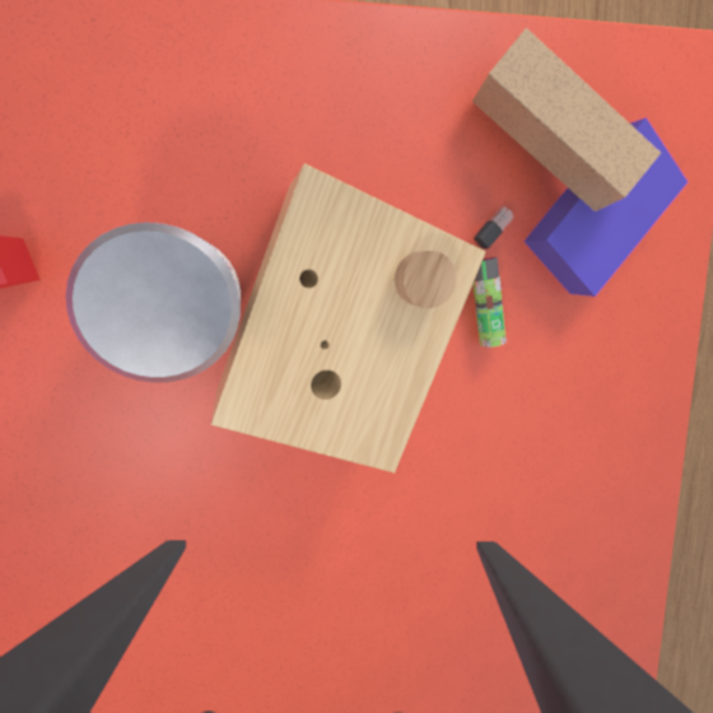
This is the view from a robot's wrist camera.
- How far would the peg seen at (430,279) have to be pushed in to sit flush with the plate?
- 16 millimetres
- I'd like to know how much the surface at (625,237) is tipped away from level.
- 0 degrees
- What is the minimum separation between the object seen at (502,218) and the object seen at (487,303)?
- 7 millimetres
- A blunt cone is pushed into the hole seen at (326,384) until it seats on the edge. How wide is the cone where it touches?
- 19 millimetres
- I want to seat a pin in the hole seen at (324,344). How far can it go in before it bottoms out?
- 10 millimetres
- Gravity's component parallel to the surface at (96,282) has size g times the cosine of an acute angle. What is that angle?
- 90 degrees
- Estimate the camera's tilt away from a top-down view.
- 19 degrees
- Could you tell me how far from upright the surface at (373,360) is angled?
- 90 degrees
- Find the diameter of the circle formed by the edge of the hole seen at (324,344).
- 6 millimetres
